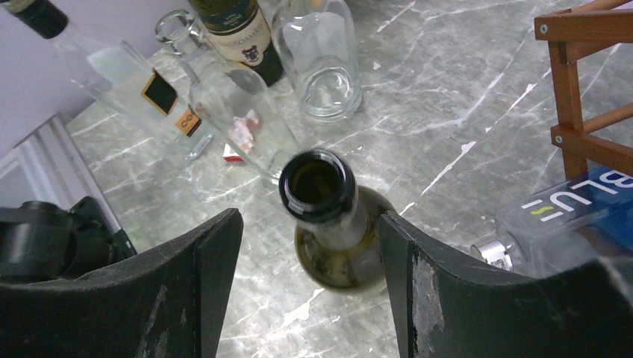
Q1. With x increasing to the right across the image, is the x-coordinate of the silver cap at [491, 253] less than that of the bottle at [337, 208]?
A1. No.

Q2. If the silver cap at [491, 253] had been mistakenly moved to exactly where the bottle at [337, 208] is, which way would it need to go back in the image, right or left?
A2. Right.

